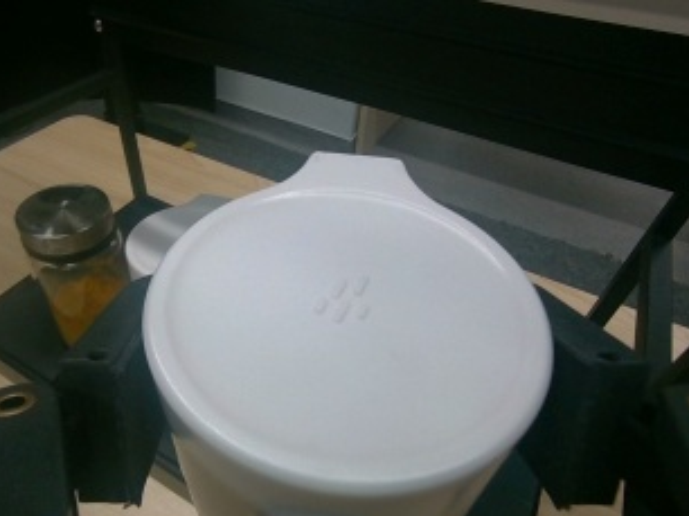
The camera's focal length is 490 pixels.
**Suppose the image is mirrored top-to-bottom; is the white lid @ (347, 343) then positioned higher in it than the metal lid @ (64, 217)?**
yes

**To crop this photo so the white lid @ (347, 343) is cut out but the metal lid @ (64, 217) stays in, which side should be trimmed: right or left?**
right

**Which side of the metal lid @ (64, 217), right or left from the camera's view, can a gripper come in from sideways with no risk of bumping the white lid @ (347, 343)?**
left

